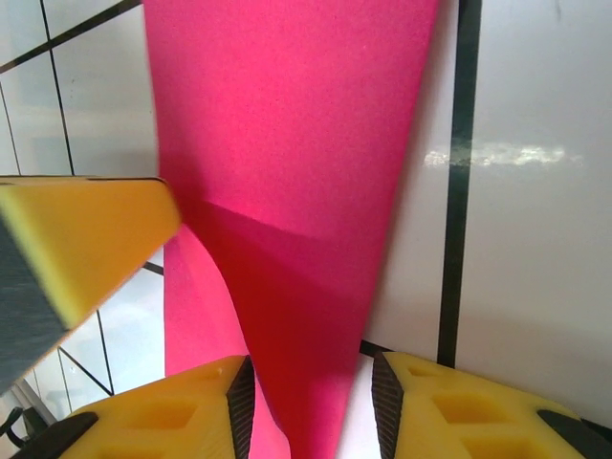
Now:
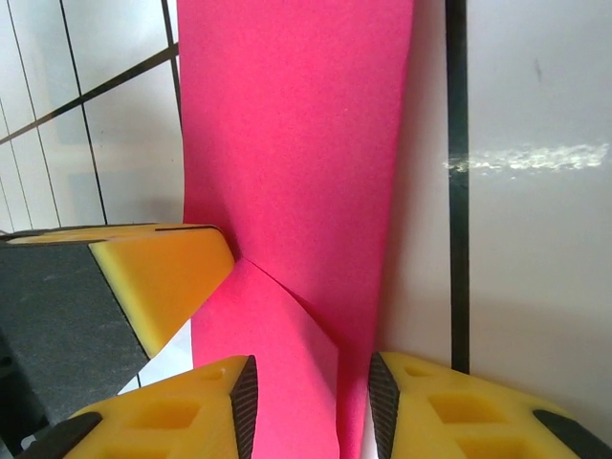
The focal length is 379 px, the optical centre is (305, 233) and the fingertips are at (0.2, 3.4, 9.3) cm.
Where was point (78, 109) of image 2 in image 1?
[46, 55]
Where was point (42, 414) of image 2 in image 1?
out of view
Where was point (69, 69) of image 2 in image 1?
[35, 6]
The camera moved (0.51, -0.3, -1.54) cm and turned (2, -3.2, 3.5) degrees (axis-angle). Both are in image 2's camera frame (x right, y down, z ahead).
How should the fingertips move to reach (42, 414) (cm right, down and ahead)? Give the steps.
Match in image 1: out of view, so can't triangulate
Estimated depth ≈ 11.0 cm
Right of the camera = (x − centre x) × depth / focal length = (42 − 305) × 11.0 / 379 = -7.6 cm
Down from the camera = (y − centre y) × depth / focal length = (414 − 233) × 11.0 / 379 = 5.3 cm
From the fingertips = (right, down, depth) − fingertips = (-7.6, 5.3, 11.0) − (0.2, 3.4, 9.3) = (-7.8, 1.9, 1.7) cm
Between the fingers? no
